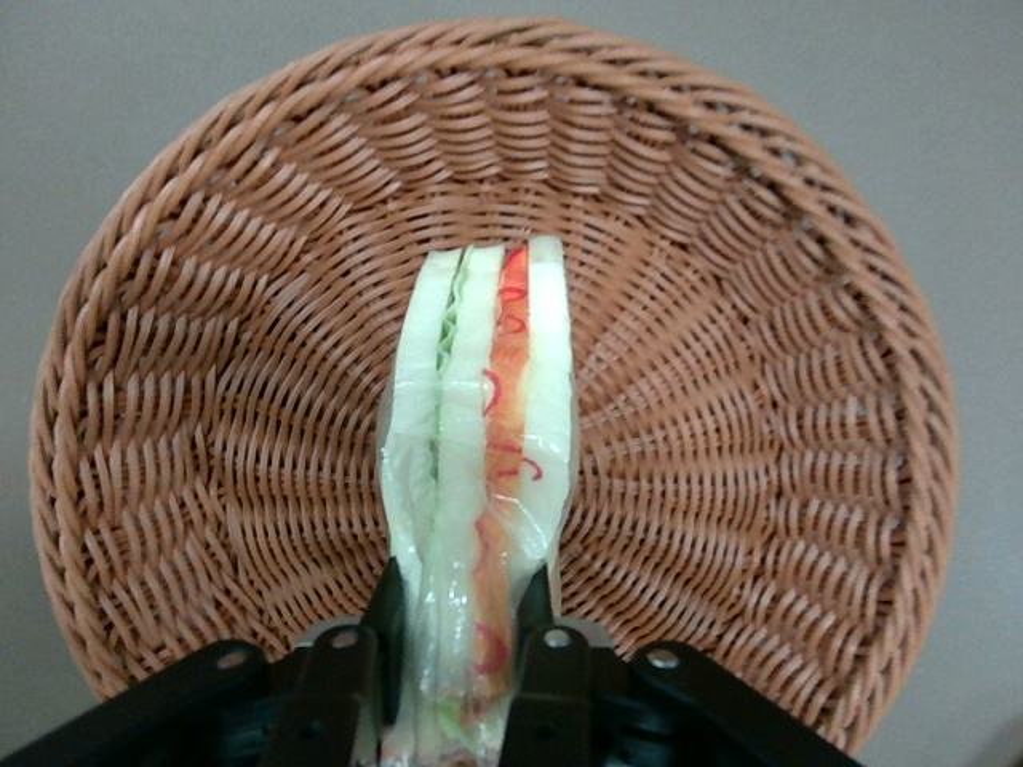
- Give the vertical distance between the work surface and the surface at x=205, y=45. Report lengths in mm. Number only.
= 0
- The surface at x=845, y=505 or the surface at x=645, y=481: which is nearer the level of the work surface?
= surface at x=645, y=481
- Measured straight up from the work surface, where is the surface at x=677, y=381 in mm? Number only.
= 17
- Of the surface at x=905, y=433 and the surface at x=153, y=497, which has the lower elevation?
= surface at x=153, y=497
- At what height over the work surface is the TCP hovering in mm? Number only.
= 88
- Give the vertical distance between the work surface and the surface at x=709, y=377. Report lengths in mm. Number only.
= 17
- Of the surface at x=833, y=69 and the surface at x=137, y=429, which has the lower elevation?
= surface at x=833, y=69
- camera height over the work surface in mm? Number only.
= 244
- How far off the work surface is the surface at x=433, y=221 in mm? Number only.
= 15
